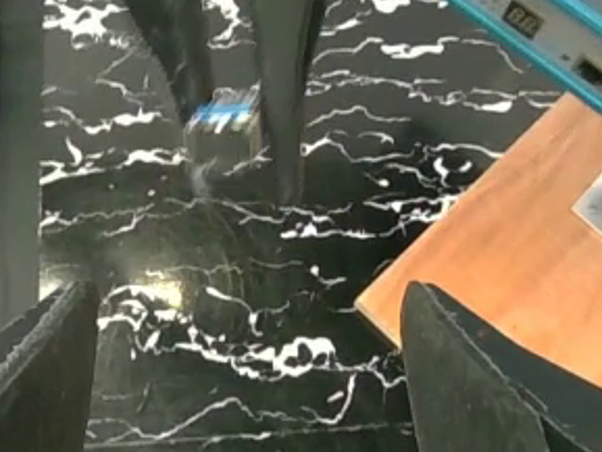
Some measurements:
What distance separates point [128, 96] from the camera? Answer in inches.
Point [128, 96] sits about 24.8in away.
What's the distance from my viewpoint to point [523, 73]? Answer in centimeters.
Around 68.6cm.
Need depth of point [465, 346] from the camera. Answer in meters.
0.111m, roughly.
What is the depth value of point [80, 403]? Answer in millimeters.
Roughly 131mm.
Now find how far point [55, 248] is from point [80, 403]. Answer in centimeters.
Around 46.9cm, point to point.
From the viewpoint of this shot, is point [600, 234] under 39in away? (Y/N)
Y
